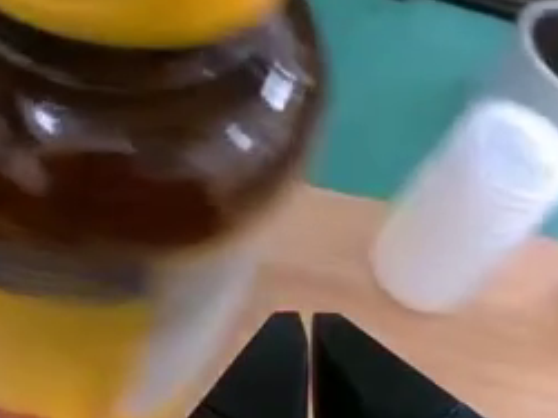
1. To touch the white-lidded jar at [496, 175], would the camera have to travel farther than the amber jar at [81, 139] is from it?
Yes
2. Is the list [the white-lidded jar at [496, 175], the amber jar at [81, 139]] already sorted by image x from largest to smallest, with x growing rightward?
Yes
3. Pulled directly away from the camera, would the white-lidded jar at [496, 175] lead the way ahead of the amber jar at [81, 139]?
Yes
4. If the arms must not cross, with one working from the image's left and the other from its right, which object goes to the left arm, the amber jar at [81, 139] or the white-lidded jar at [496, 175]?
The amber jar
